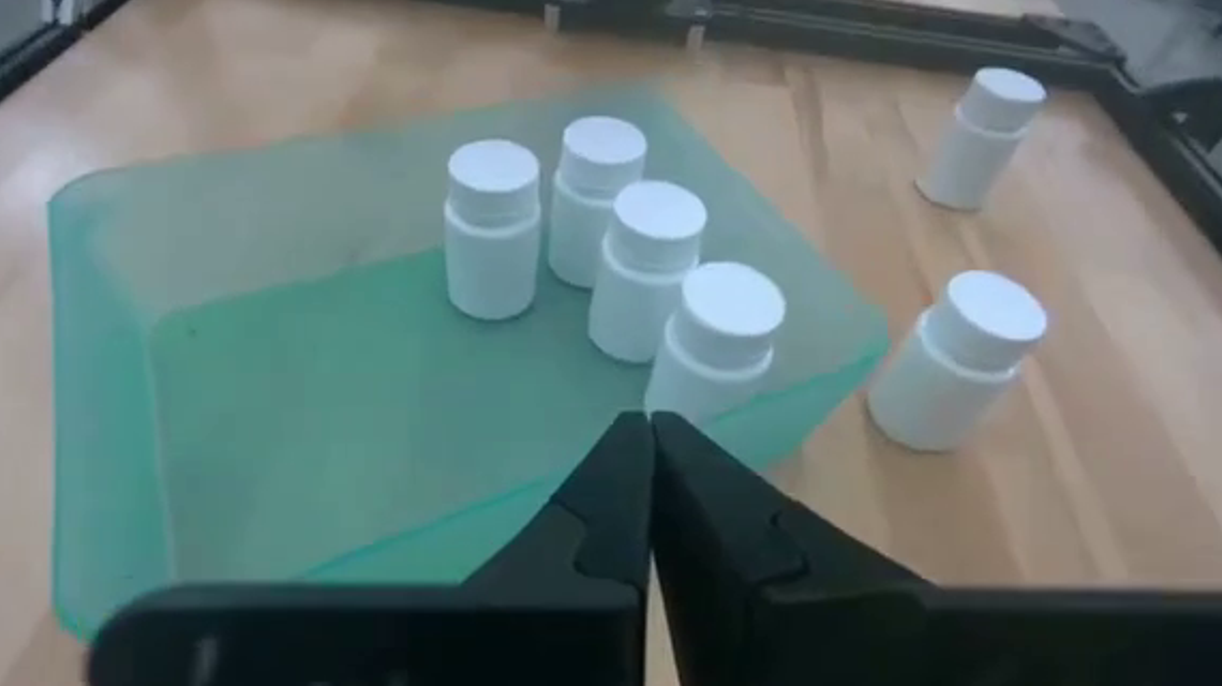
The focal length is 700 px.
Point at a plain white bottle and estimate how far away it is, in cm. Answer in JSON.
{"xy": [952, 369], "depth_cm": 26.0}
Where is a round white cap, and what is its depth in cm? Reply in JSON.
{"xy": [987, 322], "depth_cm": 24.8}
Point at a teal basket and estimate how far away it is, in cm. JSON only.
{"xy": [318, 431], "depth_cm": 27.0}
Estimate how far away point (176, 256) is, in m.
0.29
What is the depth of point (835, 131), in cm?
46.2
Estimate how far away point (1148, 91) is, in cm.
48.9
